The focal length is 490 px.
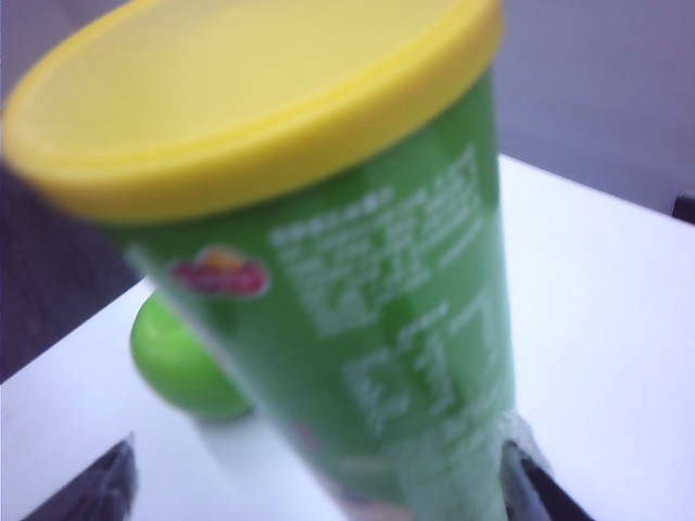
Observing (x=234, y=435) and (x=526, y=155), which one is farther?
(x=526, y=155)

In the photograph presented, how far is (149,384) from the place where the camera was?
0.240 m

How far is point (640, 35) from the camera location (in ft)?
1.867

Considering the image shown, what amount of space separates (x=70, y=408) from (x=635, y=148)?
0.703 m

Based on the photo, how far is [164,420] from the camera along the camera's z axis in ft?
0.933

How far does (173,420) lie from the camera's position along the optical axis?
0.283m

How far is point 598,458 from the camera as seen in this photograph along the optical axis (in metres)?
0.212

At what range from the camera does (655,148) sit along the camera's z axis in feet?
2.118

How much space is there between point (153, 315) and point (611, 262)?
0.824ft

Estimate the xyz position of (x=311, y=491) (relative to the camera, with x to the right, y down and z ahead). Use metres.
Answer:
(-0.020, 0.110, 0.235)

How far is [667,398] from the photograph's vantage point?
222 mm

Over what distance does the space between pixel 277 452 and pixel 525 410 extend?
0.125m

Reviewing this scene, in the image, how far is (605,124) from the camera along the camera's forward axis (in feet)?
2.226

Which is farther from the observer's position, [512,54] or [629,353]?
[512,54]

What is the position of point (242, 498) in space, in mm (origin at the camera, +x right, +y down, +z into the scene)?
(-54, 117, 241)

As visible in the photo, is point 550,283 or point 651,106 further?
point 651,106

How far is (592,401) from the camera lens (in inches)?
9.06

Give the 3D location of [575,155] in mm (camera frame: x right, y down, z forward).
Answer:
(334, -156, 750)

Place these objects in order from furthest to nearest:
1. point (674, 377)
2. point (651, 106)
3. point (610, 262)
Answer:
point (651, 106)
point (610, 262)
point (674, 377)

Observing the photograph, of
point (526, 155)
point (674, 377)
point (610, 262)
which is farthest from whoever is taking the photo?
point (526, 155)

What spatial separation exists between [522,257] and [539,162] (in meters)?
0.570

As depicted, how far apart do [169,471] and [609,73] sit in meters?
0.655

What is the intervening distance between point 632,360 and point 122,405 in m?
0.283
